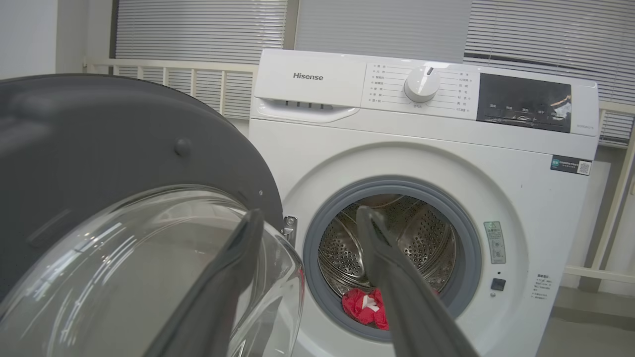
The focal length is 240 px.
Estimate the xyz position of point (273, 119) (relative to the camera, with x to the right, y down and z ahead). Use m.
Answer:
(-0.077, -0.096, 0.440)

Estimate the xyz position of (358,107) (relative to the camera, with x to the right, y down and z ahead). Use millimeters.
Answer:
(73, -111, 418)

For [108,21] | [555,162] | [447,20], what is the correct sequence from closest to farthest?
[555,162], [447,20], [108,21]

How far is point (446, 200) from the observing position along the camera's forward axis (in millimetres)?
421

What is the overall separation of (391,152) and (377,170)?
0.04 metres

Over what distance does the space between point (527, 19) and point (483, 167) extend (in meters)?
1.20

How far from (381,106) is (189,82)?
1.18 metres

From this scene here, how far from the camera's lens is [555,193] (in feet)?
1.25

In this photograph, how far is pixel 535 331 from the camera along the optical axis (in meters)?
0.41

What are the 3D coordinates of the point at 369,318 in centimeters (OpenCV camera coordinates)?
(10.7, 29.4, 48.5)

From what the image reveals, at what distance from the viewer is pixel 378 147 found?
1.401ft

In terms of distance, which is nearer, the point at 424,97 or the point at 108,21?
the point at 424,97

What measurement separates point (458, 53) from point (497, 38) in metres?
0.19

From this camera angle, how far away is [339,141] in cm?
42.6

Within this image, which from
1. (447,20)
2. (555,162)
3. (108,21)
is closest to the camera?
(555,162)

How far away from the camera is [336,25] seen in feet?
3.96

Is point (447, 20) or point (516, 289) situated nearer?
point (516, 289)

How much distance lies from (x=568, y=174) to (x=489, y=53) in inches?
39.96

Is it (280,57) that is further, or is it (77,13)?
(77,13)

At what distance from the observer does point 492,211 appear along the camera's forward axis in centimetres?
41.3

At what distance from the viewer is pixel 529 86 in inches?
14.99

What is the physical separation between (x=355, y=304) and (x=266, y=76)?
49.0 centimetres

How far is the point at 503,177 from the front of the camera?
0.39 m
